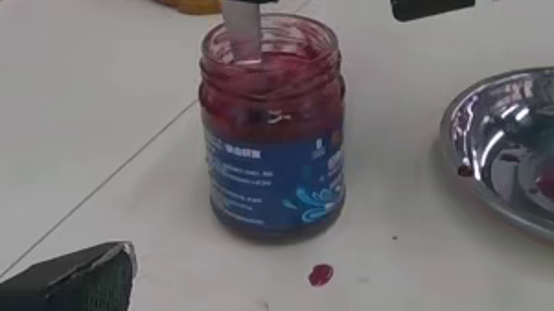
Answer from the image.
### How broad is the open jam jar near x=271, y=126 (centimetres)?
Around 5.4 cm.

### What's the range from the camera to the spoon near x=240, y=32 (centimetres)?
Around 26.7 cm.

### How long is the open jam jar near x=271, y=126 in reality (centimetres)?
Around 9.0 cm.

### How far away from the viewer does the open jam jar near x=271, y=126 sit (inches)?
Around 10.5 in.

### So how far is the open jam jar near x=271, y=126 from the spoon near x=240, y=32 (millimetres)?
Around 36 mm.

